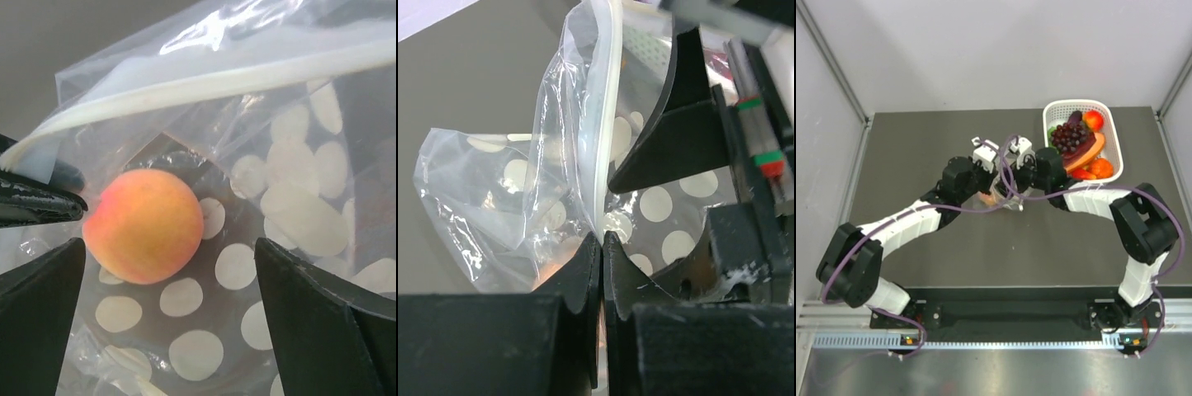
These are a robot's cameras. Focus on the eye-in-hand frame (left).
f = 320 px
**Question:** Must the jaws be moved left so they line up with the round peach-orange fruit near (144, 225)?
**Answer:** Yes.

